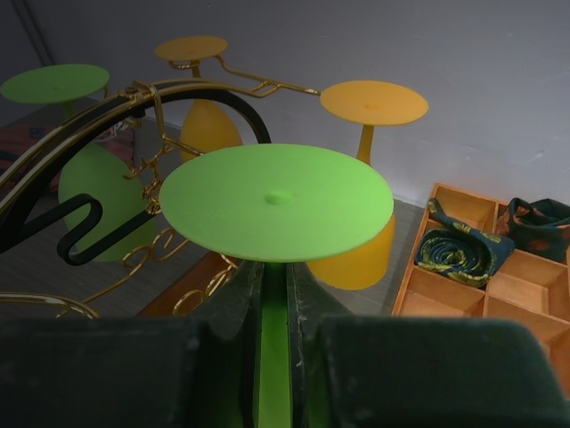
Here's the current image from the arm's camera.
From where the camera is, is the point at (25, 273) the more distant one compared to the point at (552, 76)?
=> Yes
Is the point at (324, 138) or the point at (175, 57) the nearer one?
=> The point at (175, 57)
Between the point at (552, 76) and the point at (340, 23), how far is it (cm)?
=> 25.9 centimeters
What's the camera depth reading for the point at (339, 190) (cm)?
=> 11.8 centimeters
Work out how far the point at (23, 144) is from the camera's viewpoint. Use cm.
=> 61.4 centimeters
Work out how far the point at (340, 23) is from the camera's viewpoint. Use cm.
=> 46.5 centimeters
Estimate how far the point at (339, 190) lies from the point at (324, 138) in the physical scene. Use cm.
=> 49.6 centimeters
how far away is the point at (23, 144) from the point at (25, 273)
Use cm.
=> 27.4 centimeters
